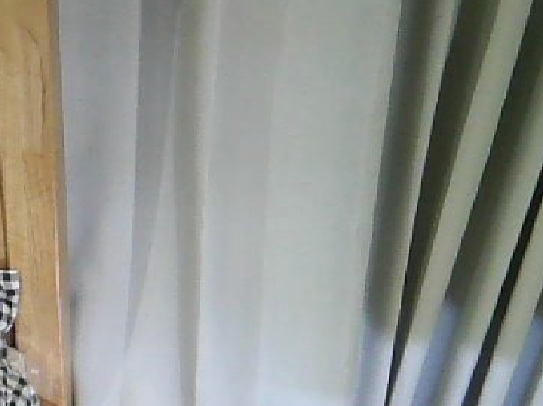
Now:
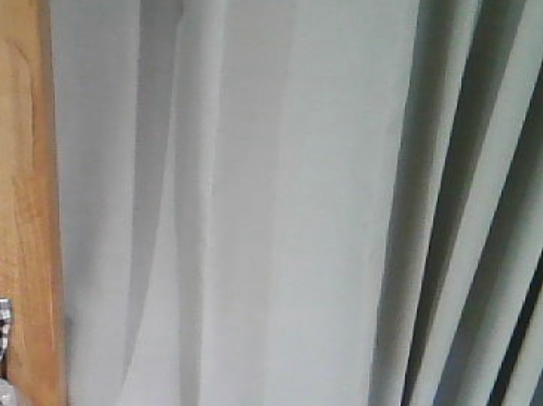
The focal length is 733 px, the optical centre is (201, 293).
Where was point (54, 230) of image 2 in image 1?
[61, 205]
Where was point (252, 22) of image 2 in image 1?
[247, 11]
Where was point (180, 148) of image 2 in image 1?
[179, 130]
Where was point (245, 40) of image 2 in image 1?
[240, 27]
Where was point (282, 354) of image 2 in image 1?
[275, 327]
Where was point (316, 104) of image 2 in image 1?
[307, 88]
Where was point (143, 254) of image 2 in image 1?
[144, 231]
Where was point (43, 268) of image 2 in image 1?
[51, 241]
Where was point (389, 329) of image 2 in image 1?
[377, 305]
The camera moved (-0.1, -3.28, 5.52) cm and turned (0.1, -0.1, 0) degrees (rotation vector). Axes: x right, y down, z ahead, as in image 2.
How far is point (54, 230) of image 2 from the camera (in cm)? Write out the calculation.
Match in image 1: (61, 205)
Lens distortion: small
With the camera's turn undone = (61, 205) rotated by (-0.1, 0.1, 0) degrees = (62, 206)
Shift in y = 206 − 230 = -24 px
Pixels from centre = 206 − 293 = -87 px
Depth = (focal length × move down − pixels from centre × move ahead) / shift = (733 × (-3.28) − (-87) × 5.52) / (-24) = (-2404.24 − (-480.24)) / (-24) = -1924 / (-24) = 80.2 cm
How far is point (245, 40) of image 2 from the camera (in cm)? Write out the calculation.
Match in image 1: (240, 27)
Lens distortion: small
With the camera's turn undone = (240, 27) rotated by (-0.1, 0.1, 0) degrees = (241, 28)
Shift in y = 28 − 40 = -12 px
Pixels from centre = 28 − 293 = -265 px
Depth = (focal length × move down − pixels from centre × move ahead) / shift = (733 × (-3.28) − (-265) × 5.52) / (-12) = (-2404.24 − (-1462.8)) / (-12) = -941.44 / (-12) = 78.5 cm
